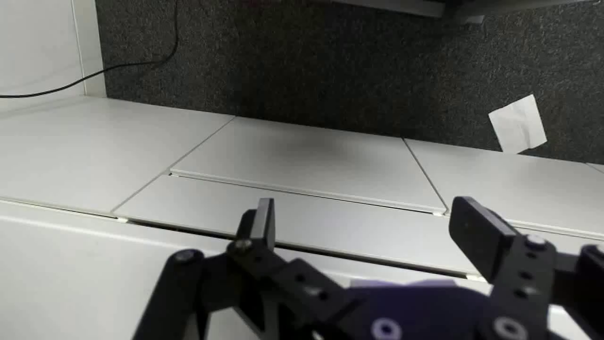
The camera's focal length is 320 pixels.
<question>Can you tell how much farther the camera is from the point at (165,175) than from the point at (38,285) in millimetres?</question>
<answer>151 mm</answer>
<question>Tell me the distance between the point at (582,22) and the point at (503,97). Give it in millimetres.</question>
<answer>293 mm</answer>
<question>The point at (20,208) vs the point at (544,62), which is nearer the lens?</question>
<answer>the point at (20,208)</answer>
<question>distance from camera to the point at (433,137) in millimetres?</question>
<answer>1176 mm</answer>
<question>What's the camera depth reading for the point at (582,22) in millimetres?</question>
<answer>1006 mm</answer>
